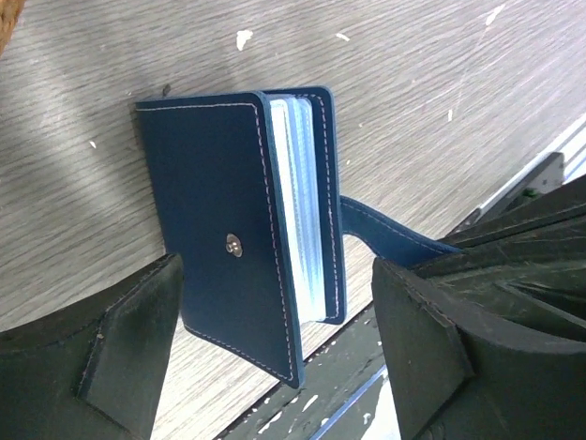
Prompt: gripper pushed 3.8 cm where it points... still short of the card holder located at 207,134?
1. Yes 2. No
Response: 2

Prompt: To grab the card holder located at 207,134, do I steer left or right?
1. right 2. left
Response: 2

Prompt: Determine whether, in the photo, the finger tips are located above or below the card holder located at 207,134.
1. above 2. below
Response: 2

